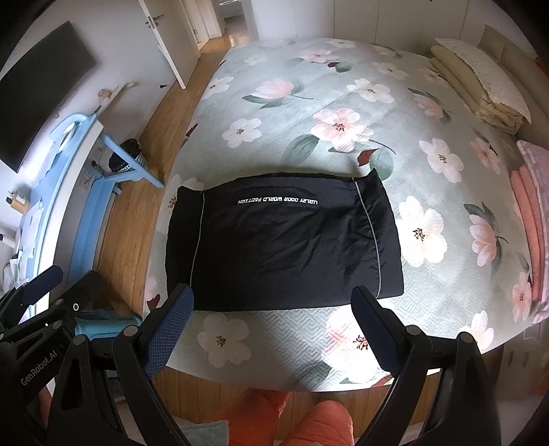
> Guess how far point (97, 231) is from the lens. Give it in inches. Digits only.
41.1
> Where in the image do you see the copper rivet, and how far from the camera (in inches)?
No copper rivet in this image.
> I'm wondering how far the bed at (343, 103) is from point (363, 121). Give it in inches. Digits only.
4.7
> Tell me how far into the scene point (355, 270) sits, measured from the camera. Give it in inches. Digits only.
15.5
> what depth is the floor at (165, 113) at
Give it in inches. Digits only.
66.4
